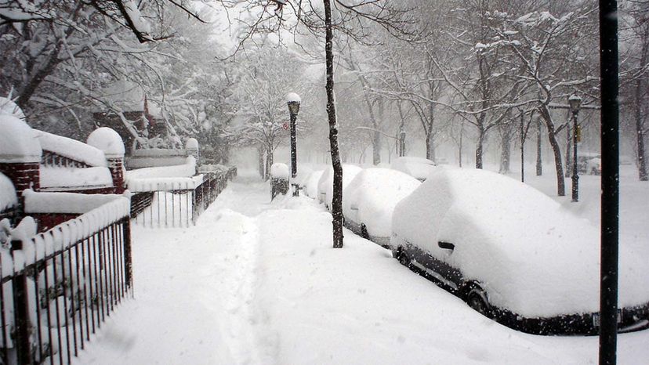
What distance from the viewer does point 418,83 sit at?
73.4 ft

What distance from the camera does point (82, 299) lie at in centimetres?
407

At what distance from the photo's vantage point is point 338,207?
744cm

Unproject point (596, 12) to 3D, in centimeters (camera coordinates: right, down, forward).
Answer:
(1174, -733, 1658)

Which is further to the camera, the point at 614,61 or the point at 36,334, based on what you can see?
the point at 36,334

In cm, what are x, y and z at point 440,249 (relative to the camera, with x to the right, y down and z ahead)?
(159, 92, 529)

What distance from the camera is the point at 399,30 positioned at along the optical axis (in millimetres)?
7156

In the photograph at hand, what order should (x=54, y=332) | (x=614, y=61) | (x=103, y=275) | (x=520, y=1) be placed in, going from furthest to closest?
(x=520, y=1), (x=103, y=275), (x=54, y=332), (x=614, y=61)

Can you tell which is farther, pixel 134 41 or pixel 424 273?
pixel 134 41

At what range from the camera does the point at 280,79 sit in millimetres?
32906

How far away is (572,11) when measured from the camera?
16.8m

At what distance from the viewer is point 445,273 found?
517cm

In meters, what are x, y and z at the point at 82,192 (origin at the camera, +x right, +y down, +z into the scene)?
(-4.97, 0.20, 7.89)

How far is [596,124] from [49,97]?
37519 millimetres

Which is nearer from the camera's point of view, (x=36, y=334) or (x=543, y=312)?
(x=36, y=334)

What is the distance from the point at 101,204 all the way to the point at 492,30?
1713 cm

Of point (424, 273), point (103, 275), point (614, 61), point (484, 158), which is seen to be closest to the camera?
point (614, 61)

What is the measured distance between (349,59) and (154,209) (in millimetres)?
19090

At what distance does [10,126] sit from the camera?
5695 millimetres

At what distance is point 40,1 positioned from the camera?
9.77m

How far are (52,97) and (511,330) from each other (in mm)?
14980

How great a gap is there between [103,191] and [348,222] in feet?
19.1

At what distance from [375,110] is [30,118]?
36.0 meters
